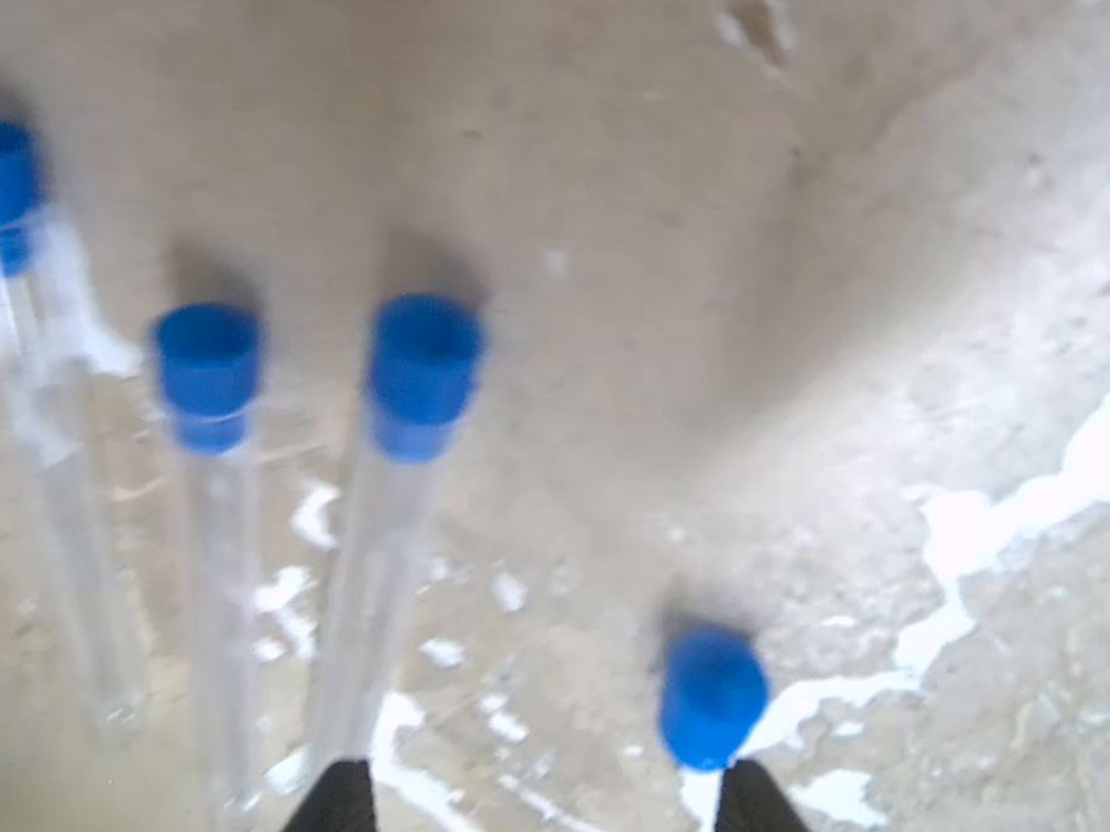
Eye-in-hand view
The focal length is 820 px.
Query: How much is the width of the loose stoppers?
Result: Around 0.7 inches.
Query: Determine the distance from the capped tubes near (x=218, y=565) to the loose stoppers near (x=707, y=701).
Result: Around 4.1 inches.
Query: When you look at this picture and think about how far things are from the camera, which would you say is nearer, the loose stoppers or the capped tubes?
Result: The loose stoppers.
